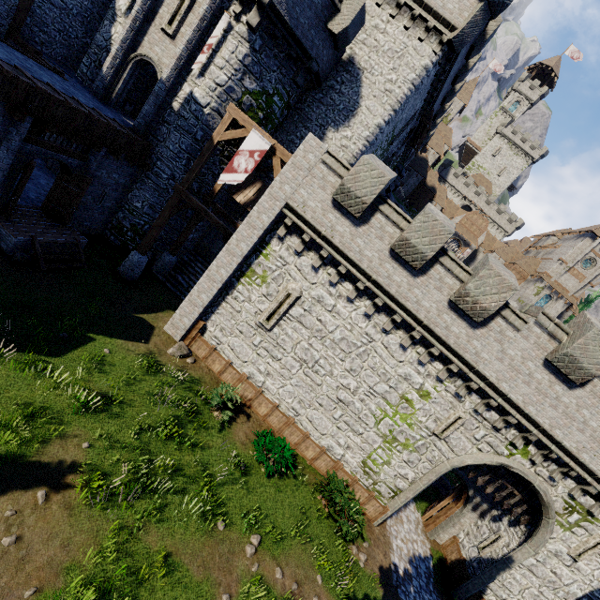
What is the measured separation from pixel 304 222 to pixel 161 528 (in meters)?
11.0

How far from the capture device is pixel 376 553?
499 inches

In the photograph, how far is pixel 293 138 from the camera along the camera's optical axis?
18.1 meters

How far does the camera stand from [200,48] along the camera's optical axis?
14477 mm

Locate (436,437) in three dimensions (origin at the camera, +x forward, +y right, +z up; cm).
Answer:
(1297, 590, -594)

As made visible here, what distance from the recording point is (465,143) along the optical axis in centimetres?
7056

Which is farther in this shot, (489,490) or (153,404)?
(489,490)

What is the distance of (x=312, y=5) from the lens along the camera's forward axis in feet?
45.4

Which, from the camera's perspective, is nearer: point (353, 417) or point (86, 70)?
point (353, 417)

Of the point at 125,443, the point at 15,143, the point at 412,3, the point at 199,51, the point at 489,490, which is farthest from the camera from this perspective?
the point at 412,3

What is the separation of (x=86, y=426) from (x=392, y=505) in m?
12.9

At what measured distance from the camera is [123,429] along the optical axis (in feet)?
30.3

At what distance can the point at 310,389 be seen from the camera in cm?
1381

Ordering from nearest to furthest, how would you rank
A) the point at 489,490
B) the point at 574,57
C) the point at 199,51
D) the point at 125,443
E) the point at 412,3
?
the point at 125,443 < the point at 489,490 < the point at 199,51 < the point at 412,3 < the point at 574,57

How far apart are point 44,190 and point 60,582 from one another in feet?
53.5

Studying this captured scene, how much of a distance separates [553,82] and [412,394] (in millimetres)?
90902

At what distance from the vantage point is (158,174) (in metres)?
16.0

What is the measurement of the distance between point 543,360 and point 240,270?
12570 millimetres

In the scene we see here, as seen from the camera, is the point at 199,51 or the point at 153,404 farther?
the point at 199,51

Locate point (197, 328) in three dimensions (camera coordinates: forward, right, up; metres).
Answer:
(14.13, -4.84, -1.35)

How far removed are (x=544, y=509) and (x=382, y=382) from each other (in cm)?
825

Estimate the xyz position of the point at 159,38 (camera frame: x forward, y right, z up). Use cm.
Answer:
(1474, -689, 1283)

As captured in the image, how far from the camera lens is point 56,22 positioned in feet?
48.3
